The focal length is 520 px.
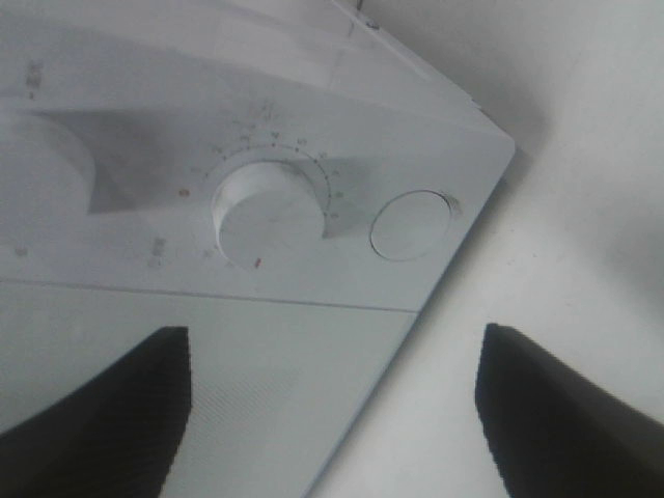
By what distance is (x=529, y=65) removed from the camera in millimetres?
228

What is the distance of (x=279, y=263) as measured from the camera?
7.13 inches

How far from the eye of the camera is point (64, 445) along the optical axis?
7.1 centimetres

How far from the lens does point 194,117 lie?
0.522 ft

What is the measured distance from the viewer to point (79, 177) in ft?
0.470

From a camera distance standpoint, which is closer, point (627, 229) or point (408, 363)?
point (627, 229)

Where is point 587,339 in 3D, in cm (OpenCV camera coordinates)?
(9.0, 3.9, 18.3)

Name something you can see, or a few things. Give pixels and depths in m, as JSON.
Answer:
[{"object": "dial", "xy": [271, 213], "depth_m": 0.167}]

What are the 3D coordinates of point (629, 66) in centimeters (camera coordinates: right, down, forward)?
(10.4, -5.7, 18.4)

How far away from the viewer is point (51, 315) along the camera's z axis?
0.615 ft

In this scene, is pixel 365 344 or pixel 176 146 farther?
pixel 365 344

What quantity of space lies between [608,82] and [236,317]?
0.551 ft

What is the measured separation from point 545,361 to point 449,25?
0.236 m

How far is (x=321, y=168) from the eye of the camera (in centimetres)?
18.2

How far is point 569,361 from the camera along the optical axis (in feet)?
0.619

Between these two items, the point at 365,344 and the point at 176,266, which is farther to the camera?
the point at 365,344

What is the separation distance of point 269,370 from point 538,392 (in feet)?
0.546

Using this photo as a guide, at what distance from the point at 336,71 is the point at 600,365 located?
0.451 feet
